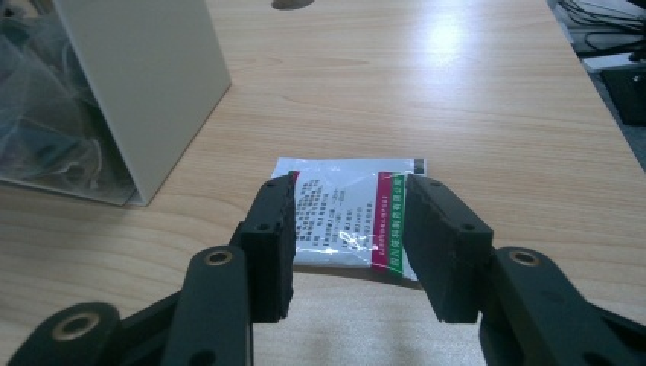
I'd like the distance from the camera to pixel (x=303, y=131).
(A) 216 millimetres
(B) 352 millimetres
A
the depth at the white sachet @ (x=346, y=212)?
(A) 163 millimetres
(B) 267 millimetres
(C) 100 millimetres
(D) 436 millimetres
A
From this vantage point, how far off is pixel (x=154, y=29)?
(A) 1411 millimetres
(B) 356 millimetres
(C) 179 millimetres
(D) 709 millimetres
C
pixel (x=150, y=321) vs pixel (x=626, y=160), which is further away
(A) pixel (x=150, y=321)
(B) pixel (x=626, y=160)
B
